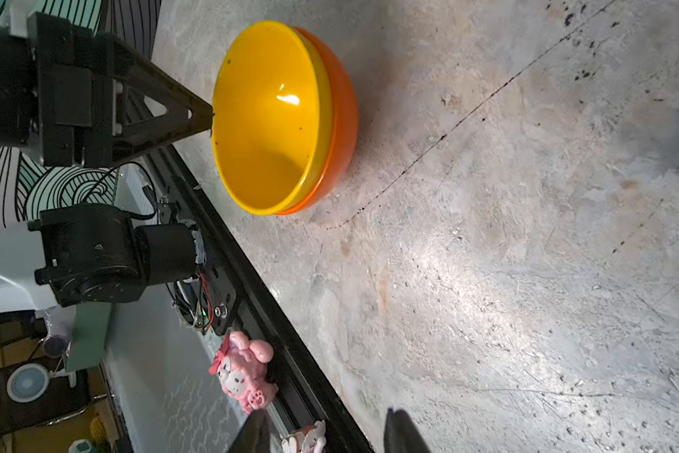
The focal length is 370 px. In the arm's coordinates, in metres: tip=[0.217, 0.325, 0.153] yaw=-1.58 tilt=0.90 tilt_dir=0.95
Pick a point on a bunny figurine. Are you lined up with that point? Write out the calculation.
Bunny figurine: pixel (241, 361)
Going straight down, the gripper lands at: (520, 318)
Gap right in the image ≈ -0.221 m
Gap up in the image ≈ -0.069 m
Image right, in the arm's axes = (cos(yaw), sin(yaw)) = (cos(-1.58), sin(-1.58)) = (-0.009, -1.000)
Image up, in the arm's axes = (-sin(yaw), cos(yaw)) = (1.000, -0.009)
Move = gap right * image right + gap up * image up = -0.221 * (-0.009, -1.000) + (-0.069) * (1.000, -0.009) = (-0.067, 0.222) m
Target = tip + move = (0.217, 0.325) + (-0.067, 0.222) = (0.150, 0.547) m
Distance to move = sqrt((-0.067)^2 + 0.222^2) = 0.232 m
Lined up (within 0.02 m)? 0.232 >= 0.02, so no
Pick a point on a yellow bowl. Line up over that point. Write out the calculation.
Yellow bowl: pixel (270, 90)
Going straight down, the gripper lands at: (520, 318)
Gap right in the image ≈ -0.155 m
Gap up in the image ≈ 0.138 m
Image right, in the arm's axes = (cos(yaw), sin(yaw)) = (cos(-1.58), sin(-1.58)) = (-0.009, -1.000)
Image up, in the arm's axes = (-sin(yaw), cos(yaw)) = (1.000, -0.009)
Move = gap right * image right + gap up * image up = -0.155 * (-0.009, -1.000) + 0.138 * (1.000, -0.009) = (0.139, 0.154) m
Target = tip + move = (0.217, 0.325) + (0.139, 0.154) = (0.356, 0.479) m
Distance to move = sqrt(0.139^2 + 0.154^2) = 0.207 m
Lined up before the move (within 0.02 m)? 0.207 >= 0.02, so no
